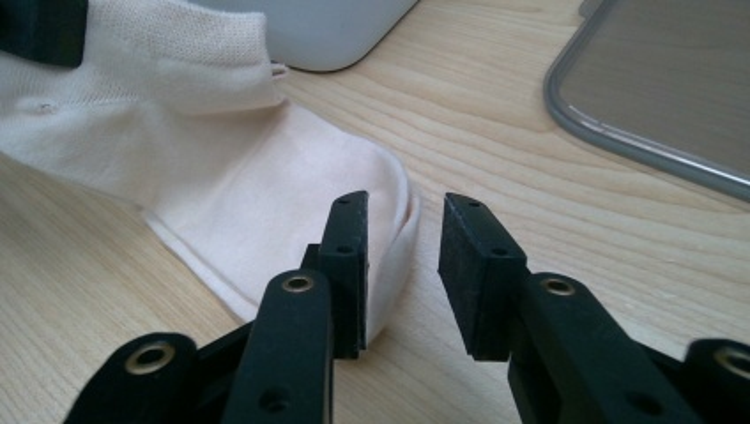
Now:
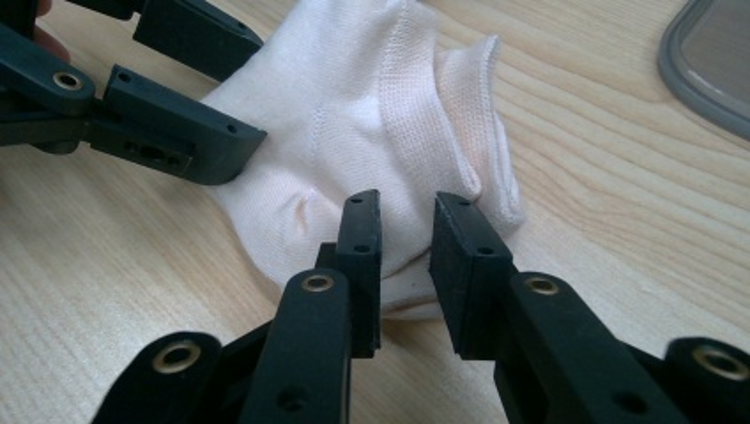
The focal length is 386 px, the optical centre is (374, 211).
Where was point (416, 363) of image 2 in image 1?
[353, 368]
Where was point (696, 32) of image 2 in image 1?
[573, 70]
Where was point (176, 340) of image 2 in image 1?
on the gripper
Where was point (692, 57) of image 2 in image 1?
[570, 91]
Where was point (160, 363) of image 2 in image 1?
on the gripper
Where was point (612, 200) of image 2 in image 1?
[508, 217]
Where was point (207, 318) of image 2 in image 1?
hidden
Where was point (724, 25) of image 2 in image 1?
[595, 62]
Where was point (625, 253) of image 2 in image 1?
hidden
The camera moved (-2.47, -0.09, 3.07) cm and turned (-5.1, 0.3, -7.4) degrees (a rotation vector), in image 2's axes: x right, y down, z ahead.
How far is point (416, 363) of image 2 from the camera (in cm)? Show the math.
Match in image 1: (353, 368)
Lens distortion: small
Without the rotation = (353, 368) rotated by (5.1, -0.3, 7.4) degrees = (334, 325)
Parallax in x = 334 − 416 = -82 px
Pixels from centre = 334 − 374 = -40 px
Depth = (focal length × move right − pixels from centre × move ahead) / parallax = (386 × (-2.47) − (-40) × 3.07) / (-82) = (-953.42 − (-122.8)) / (-82) = -830.62 / (-82) = 10.1 cm
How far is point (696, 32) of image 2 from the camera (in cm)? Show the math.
Match in image 1: (573, 70)
Lens distortion: small
Without the rotation = (573, 70) rotated by (5.1, -0.3, 7.4) degrees = (597, 58)
Parallax in x = 597 − 696 = -99 px
Pixels from centre = 597 − 374 = 223 px
Depth = (focal length × move right − pixels from centre × move ahead) / parallax = (386 × (-2.47) − 223 × 3.07) / (-99) = (-953.42 − 684.61) / (-99) = -1638.03 / (-99) = 16.5 cm
